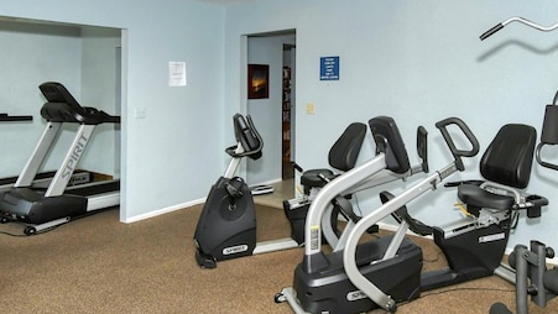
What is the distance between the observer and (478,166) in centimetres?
399

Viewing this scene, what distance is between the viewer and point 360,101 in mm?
4775

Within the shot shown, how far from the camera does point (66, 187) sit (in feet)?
18.4

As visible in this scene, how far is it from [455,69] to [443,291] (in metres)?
1.90

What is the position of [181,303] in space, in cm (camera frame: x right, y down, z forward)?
(-62, 95, 323)

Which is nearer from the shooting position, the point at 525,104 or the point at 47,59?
the point at 525,104

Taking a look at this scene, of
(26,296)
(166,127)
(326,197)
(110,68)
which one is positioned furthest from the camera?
(110,68)

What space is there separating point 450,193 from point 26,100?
217 inches

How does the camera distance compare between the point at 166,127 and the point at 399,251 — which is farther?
the point at 166,127

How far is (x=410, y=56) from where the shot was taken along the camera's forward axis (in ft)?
14.3

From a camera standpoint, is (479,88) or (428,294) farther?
(479,88)

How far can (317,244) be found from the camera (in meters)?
2.89

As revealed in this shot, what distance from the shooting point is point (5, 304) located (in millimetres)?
3276

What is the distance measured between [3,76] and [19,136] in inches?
31.1

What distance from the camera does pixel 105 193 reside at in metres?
5.63

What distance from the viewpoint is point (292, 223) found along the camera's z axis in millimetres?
4214

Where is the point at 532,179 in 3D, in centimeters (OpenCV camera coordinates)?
(202, 18, 373)

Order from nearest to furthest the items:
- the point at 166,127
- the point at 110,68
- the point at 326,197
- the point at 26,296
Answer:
the point at 326,197 → the point at 26,296 → the point at 166,127 → the point at 110,68

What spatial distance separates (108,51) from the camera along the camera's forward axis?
266 inches

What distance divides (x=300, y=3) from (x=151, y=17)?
158 centimetres

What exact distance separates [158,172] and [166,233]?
0.94m

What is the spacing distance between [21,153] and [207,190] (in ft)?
8.54

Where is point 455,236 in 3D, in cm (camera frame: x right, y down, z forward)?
(119, 54, 321)
